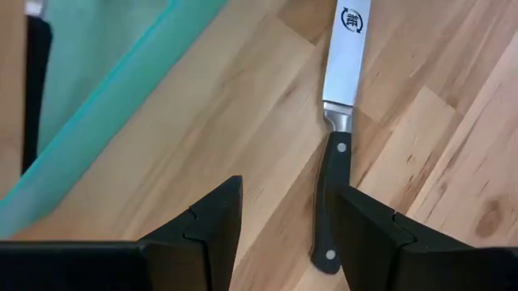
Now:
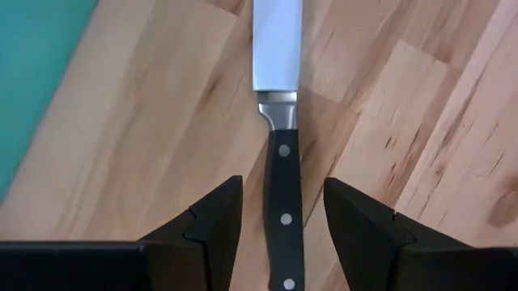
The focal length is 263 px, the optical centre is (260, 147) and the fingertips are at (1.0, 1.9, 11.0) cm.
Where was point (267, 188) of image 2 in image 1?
[323, 174]
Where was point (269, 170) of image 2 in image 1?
[326, 162]
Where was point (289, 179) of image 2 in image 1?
[342, 170]
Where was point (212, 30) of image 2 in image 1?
[296, 52]
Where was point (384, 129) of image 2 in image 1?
[407, 148]
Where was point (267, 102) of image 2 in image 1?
[330, 110]
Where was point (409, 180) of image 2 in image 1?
[421, 190]
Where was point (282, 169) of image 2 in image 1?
[337, 161]
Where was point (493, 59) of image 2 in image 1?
[485, 111]
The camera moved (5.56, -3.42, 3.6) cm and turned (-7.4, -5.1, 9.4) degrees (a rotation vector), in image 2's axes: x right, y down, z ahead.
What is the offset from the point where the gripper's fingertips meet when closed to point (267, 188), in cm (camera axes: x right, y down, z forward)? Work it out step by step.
In image 1: (323, 174)
Lens distortion: small
With the camera's turn undone = (323, 174) rotated by (7.4, 5.1, -9.4) degrees = (349, 127)
Disparity in x = 349 - 267 = 82 px
Pixels from centre = 349 - 260 = 89 px
Depth = (focal length × move right - pixels from centre × move ahead) / disparity = (263 × 5.56 - 89 × 3.6) / 82 = (1462.28 - 320.4) / 82 = 1141.88 / 82 = 13.9 cm
Right of the camera = (x - centre x) × depth / focal length = (267 - 260) × 13.9 / 263 = 0.4 cm
Down from the camera = (y - centre y) × depth / focal length = (188 - 147) × 13.9 / 263 = 2.2 cm
Offset = (right, down, depth) - fingertips = (0.4, 2.2, 13.9) - (1.0, 1.9, 11.0) = (-0.6, 0.3, 2.9) cm
Between the fingers? no
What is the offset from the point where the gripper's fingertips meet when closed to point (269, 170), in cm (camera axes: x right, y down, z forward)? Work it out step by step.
In image 1: (326, 162)
Lens distortion: small
With the camera's turn undone = (326, 162) rotated by (7.4, 5.1, -9.4) degrees = (351, 115)
Disparity in x = 351 - 269 = 82 px
Pixels from centre = 351 - 260 = 91 px
Depth = (focal length × move right - pixels from centre × move ahead) / disparity = (263 × 5.56 - 91 × 3.6) / 82 = (1462.28 - 327.6) / 82 = 1134.68 / 82 = 13.8 cm
Right of the camera = (x - centre x) × depth / focal length = (269 - 260) × 13.8 / 263 = 0.5 cm
Down from the camera = (y - centre y) × depth / focal length = (170 - 147) × 13.8 / 263 = 1.2 cm
Offset = (right, down, depth) - fingertips = (0.5, 1.2, 13.8) - (1.0, 1.9, 11.0) = (-0.5, -0.7, 2.8) cm
Between the fingers? no
